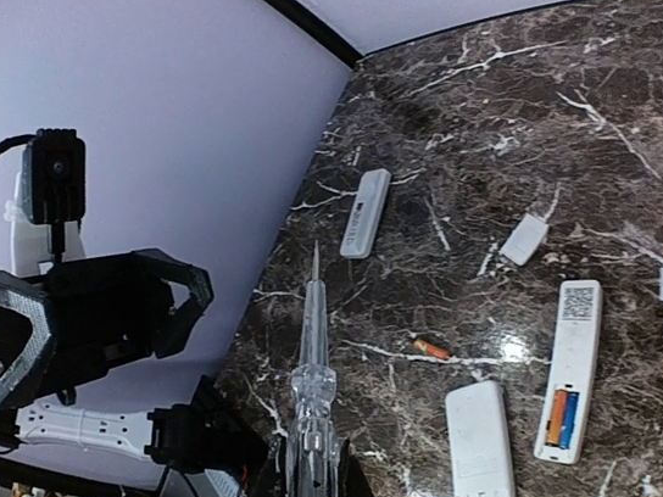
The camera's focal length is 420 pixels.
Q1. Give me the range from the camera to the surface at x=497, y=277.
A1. Approximately 15.6 in.

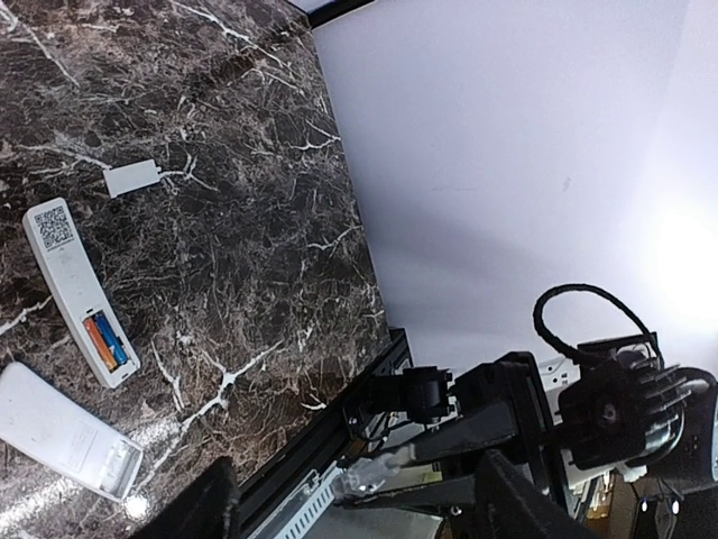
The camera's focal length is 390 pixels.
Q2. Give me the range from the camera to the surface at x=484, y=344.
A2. Approximately 29.5 in.

